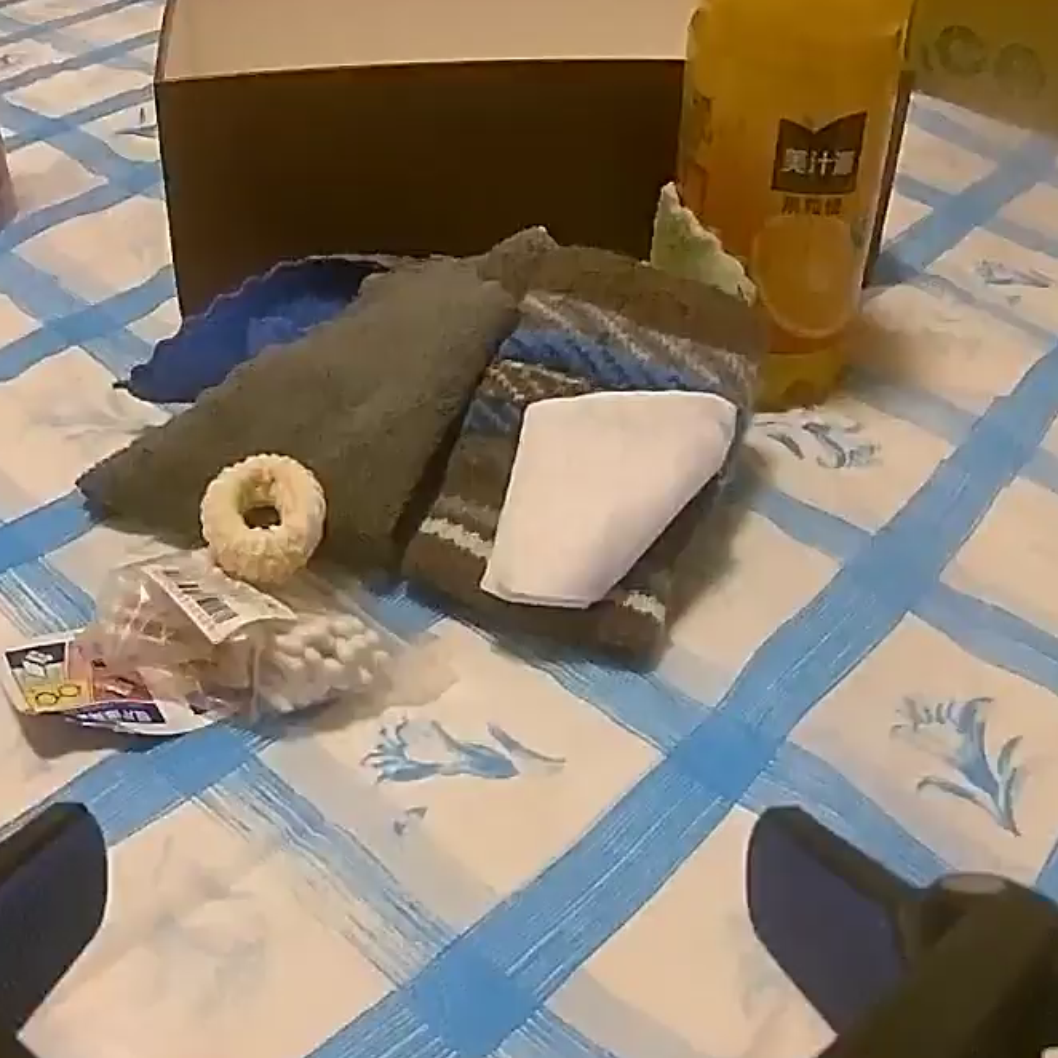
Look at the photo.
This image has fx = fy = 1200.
1. distance camera the white cloth at pixel (606,469)
Round it.
About 0.38 m
2. How far off is the striped knit at pixel (606,325) from whoever took this picture? Round it.
About 0.42 m
3. Does the width of the white cloth at pixel (606,469) exceed 0.1 m?
No
